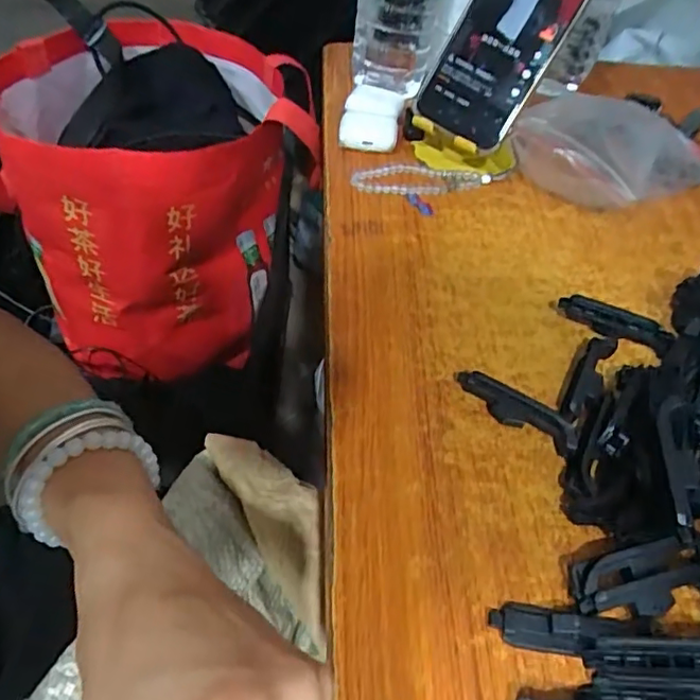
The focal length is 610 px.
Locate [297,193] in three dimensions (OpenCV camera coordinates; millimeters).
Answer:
(-122, -364, 1413)

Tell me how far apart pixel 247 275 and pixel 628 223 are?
0.408m

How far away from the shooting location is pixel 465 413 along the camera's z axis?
35.9cm

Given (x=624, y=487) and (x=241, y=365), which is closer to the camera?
(x=624, y=487)

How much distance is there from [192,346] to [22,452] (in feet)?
1.479

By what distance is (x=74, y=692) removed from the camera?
0.976 feet

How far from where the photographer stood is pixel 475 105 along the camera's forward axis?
49.2cm

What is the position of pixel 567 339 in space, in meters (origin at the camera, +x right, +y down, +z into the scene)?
(0.145, -0.007, 0.406)

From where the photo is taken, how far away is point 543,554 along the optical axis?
0.305 meters

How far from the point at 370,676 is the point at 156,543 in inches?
4.69

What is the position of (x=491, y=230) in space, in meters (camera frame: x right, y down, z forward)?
(0.110, -0.093, 0.473)

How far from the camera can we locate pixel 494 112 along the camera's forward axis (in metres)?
0.490

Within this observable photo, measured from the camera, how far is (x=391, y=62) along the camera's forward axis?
1.896 ft

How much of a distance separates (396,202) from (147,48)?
421 millimetres

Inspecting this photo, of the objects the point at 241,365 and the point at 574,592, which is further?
the point at 241,365

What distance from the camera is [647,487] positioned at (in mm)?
310

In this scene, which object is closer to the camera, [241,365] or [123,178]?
[123,178]

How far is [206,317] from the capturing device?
2.285 feet

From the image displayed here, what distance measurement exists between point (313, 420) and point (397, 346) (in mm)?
749

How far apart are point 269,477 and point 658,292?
1.012 ft

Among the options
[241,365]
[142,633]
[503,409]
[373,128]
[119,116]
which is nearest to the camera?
[142,633]

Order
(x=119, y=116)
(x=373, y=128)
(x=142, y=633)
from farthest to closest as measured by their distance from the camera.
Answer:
1. (x=119, y=116)
2. (x=373, y=128)
3. (x=142, y=633)

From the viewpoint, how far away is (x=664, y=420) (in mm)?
312
